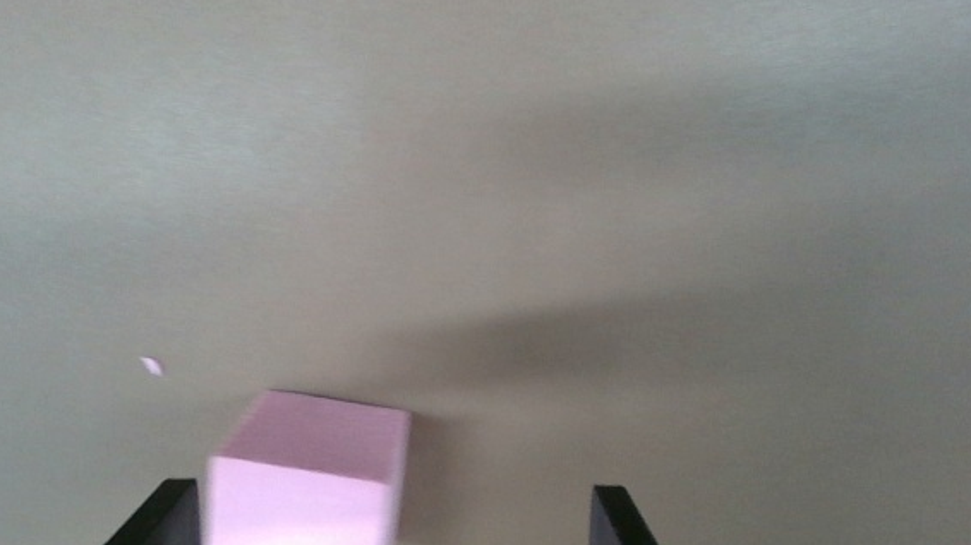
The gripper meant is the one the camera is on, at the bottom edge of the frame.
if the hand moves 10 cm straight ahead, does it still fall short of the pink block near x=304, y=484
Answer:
no
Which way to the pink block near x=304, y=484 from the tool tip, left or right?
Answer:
left
